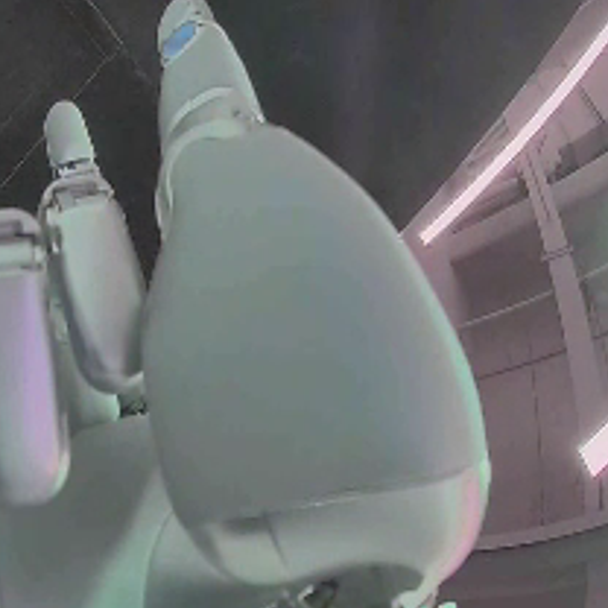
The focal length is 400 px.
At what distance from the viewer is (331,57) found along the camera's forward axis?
103.4 centimetres

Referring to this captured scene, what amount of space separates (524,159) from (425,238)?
3.093 ft

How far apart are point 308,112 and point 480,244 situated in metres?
2.030

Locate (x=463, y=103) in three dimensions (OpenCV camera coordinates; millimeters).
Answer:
(548, -485, 1205)

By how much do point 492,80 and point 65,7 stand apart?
4.216 feet

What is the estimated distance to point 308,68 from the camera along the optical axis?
1040 millimetres

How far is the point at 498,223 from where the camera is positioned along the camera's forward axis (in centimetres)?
272.3

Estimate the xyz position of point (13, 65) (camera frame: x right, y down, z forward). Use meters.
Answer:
(-0.563, -0.360, 0.560)

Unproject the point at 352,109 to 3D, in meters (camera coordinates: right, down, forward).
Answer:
(0.161, -0.457, 1.143)

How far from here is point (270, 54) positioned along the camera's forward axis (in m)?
0.990

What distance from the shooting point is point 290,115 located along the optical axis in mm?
1103

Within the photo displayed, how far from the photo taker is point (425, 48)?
107.4 centimetres

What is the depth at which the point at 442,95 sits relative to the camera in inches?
46.19

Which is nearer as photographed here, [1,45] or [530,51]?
[1,45]

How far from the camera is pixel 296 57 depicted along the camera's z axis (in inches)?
39.86

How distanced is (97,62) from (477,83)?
1.151m

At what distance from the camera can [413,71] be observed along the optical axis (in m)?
1.110

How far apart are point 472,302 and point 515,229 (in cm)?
53.0

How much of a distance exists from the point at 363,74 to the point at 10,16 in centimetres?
94.9
